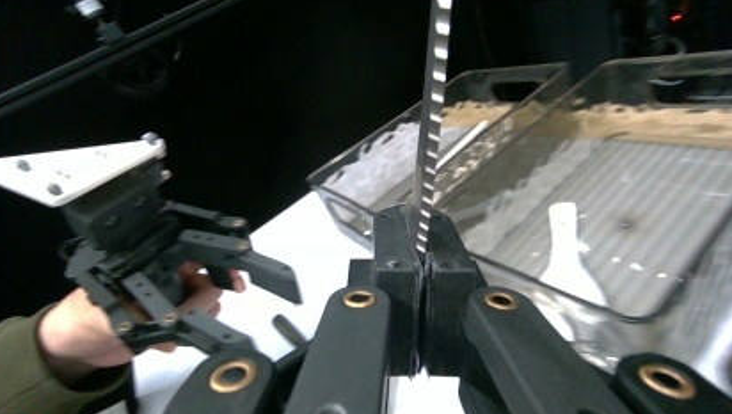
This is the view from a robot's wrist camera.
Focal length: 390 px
<question>Which of the serrated blade at (432, 102) and the point at (578, 73) is at the greater distance from the camera? Return JSON.</question>
<answer>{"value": "point at (578, 73)"}</answer>
<question>I wonder if the point at (398, 176) is further away from the camera than the point at (317, 52). Return JSON.</question>
<answer>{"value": false}</answer>
<question>Is the point at (613, 203) located more distant from the camera compared to the point at (604, 27)? Return JSON.</question>
<answer>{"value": false}</answer>
<question>Please report the distance between the lens and the point at (228, 102). Use mm. Return JSON.</question>
<answer>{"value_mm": 1112}</answer>
